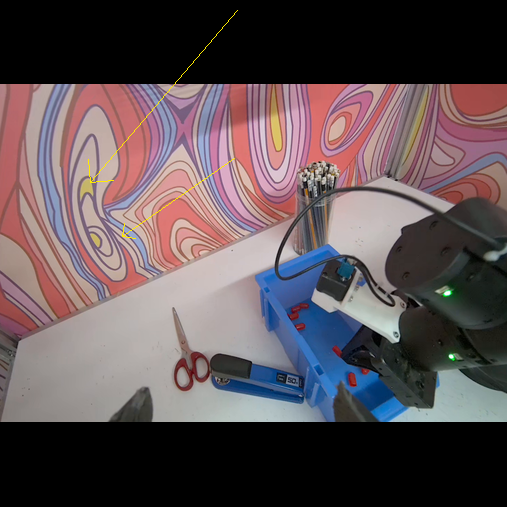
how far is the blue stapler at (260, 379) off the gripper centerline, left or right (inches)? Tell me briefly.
Roughly 1.2 inches right for the blue stapler at (260, 379).
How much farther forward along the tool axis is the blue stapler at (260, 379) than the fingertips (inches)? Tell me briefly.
The blue stapler at (260, 379) is 6.9 inches ahead.
